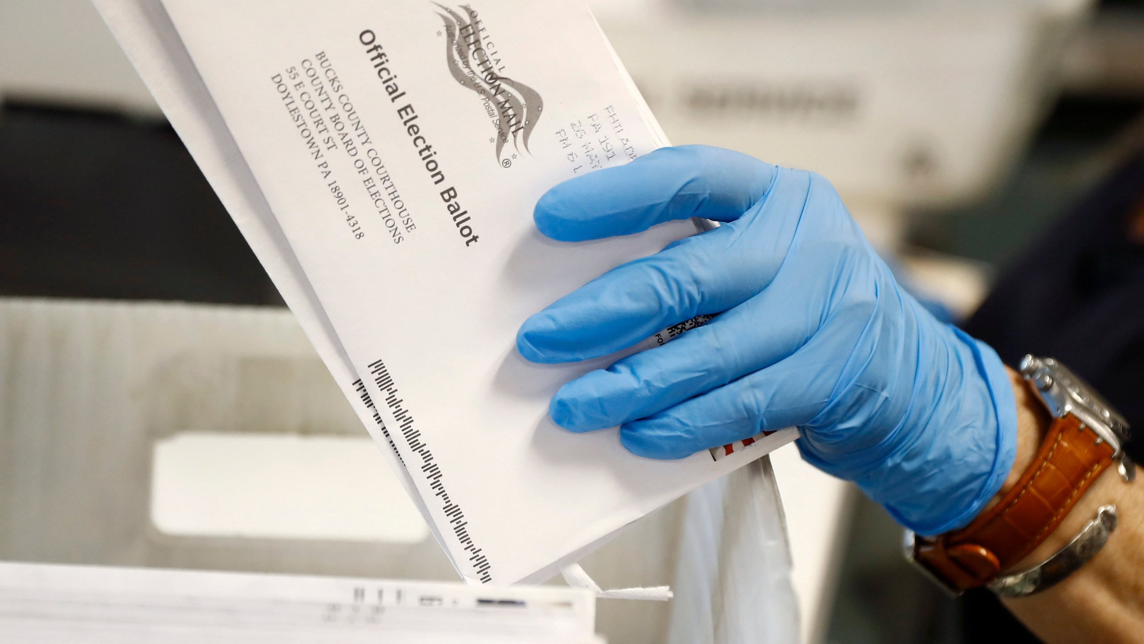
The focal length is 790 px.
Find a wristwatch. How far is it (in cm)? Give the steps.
Pixel: (1036, 497)
Opposite edges: (958, 594), (1104, 401)
Span in pixels = √((1104 - 958)² + (594 - 401)²) = 242 px
Actual span ≈ 7.7 cm
Distance = focal length · actual span / span in pixels = 790 · 7.7 / 242 = 25.1 cm
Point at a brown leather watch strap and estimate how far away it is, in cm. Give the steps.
Pixel: (1019, 510)
Opposite edges: (942, 577), (1097, 439)
Span in pixels = √((1097 - 942)² + (577 - 439)²) = 208 px
Actual span ≈ 6.5 cm
Distance = focal length · actual span / span in pixels = 790 · 6.5 / 208 = 24.7 cm
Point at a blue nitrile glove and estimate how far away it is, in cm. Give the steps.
Pixel: (771, 338)
Opposite edges: (538, 214), (1011, 462)
Span in pixels = √((1011 - 538)² + (462 - 214)²) = 534 px
Actual span ≈ 15.0 cm
Distance = focal length · actual span / span in pixels = 790 · 15.0 / 534 = 22.2 cm
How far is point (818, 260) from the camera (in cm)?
22.5
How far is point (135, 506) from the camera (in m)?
0.28
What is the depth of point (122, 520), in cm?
28.5
